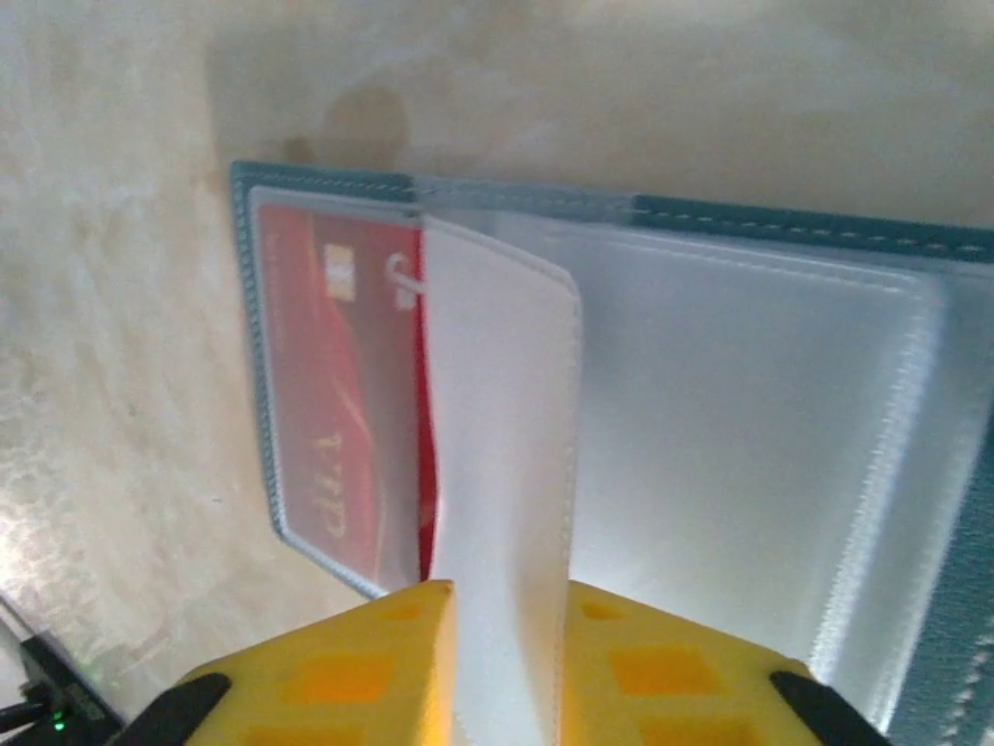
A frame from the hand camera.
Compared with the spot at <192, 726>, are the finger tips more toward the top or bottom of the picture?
The finger tips are nearer the top of the picture than the spot at <192, 726>.

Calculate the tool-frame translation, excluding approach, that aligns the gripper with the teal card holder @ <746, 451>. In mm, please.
Move the gripper 37 millimeters right and 22 millimeters up.

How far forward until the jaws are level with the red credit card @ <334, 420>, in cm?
Roughly 6.5 centimeters.

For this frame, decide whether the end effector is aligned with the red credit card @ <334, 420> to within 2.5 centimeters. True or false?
False

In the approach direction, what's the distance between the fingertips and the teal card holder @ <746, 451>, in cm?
Something like 1.0 centimeters.

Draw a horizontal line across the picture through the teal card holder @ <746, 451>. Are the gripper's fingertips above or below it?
In the picture, the gripper's fingertips are below the teal card holder @ <746, 451>.

